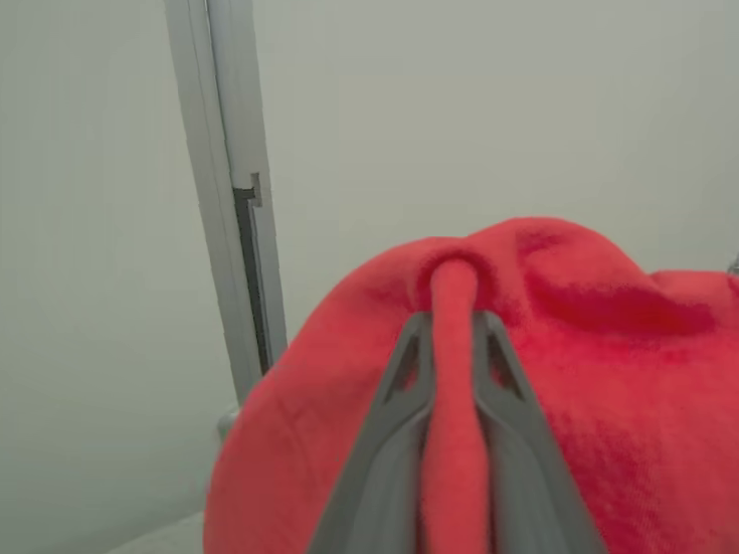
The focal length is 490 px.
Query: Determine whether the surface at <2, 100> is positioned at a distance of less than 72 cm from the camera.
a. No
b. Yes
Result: b. Yes
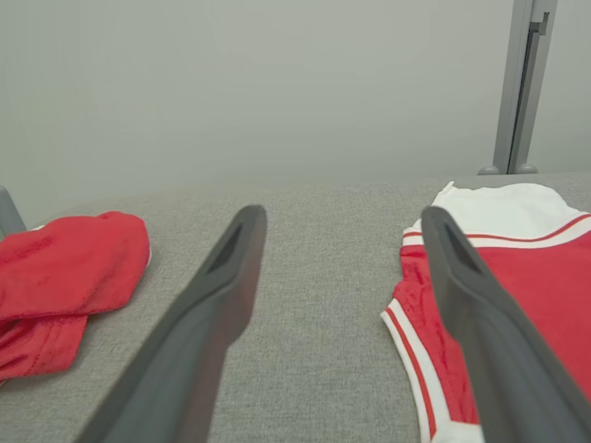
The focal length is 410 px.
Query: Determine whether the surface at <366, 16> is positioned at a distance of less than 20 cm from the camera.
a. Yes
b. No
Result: b. No
